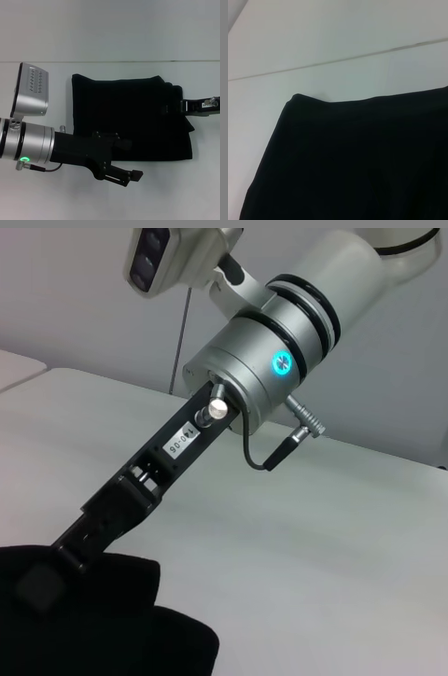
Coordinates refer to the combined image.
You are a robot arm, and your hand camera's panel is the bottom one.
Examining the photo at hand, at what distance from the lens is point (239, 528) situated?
1.607ft

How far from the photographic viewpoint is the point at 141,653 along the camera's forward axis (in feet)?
1.03

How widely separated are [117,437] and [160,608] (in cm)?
29.4

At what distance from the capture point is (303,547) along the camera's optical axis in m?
0.48

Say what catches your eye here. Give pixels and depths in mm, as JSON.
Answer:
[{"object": "shirt", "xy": [72, 639], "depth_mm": 310}]

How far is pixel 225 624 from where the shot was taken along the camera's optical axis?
37.4cm

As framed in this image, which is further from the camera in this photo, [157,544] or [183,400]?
[183,400]

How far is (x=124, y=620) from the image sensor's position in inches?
13.02

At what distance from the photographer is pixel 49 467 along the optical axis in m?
0.51

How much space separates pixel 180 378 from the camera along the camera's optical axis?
0.79 metres

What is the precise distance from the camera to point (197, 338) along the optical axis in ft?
2.53

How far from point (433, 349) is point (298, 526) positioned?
356 mm

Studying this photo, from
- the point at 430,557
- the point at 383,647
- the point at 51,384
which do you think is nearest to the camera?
the point at 383,647

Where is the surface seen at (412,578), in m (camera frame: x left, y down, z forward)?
(-0.157, 0.106, 0.477)

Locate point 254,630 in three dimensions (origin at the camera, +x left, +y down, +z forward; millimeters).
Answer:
(-20, 117, 373)

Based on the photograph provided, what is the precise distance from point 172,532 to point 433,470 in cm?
41.3

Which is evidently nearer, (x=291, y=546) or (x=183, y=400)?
(x=291, y=546)

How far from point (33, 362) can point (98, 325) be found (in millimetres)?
101
